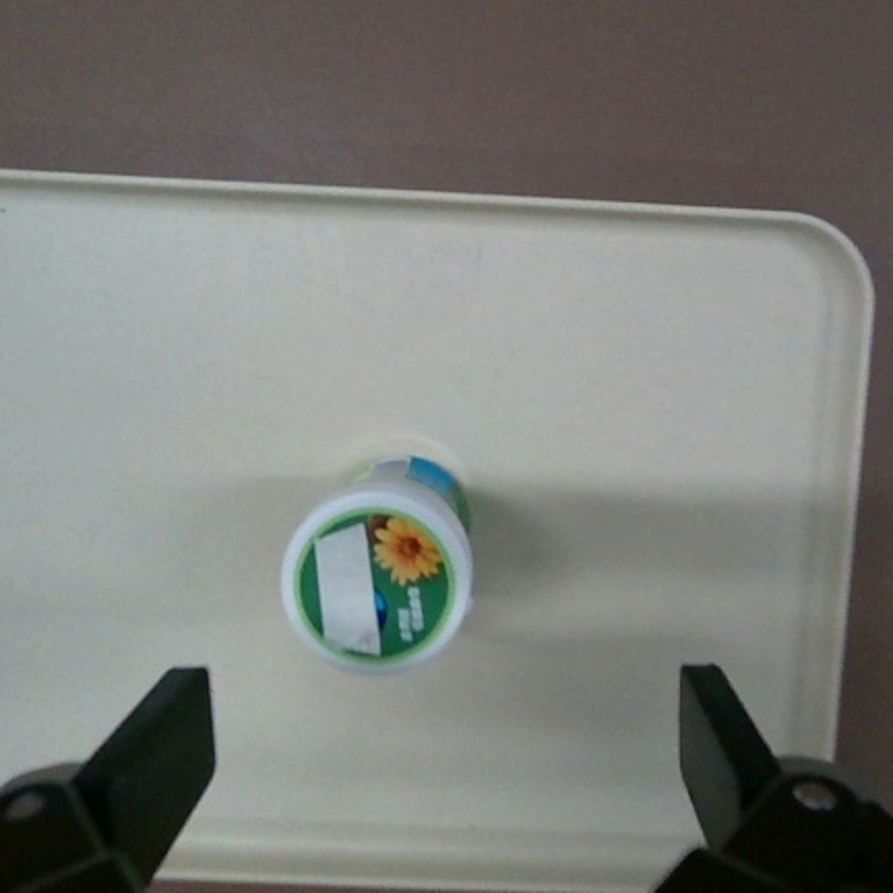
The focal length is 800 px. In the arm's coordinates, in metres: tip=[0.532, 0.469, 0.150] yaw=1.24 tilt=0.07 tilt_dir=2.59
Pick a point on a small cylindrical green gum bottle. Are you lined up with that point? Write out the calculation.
Small cylindrical green gum bottle: pixel (379, 571)
Spot straight below the gripper: (462, 573)
Error right in the image ≈ -0.024 m
Error up in the image ≈ 0.001 m
Image right, in the arm's axes = (cos(yaw), sin(yaw)) = (cos(1.24), sin(1.24)) = (0.325, 0.946)
Image up, in the arm's axes = (-sin(yaw), cos(yaw)) = (-0.946, 0.325)
Move = error right × image right + error up × image up = -0.024 × (0.325, 0.946) + 0.001 × (-0.946, 0.325) = (-0.009, -0.022) m
New position = tip + move = (0.532, 0.469) + (-0.009, -0.022) = (0.523, 0.447) m
Length of the move = √((-0.009)² + (-0.022)²) = 0.024 m
Lined up (within 0.02 m)? 0.024 ≥ 0.02, so no
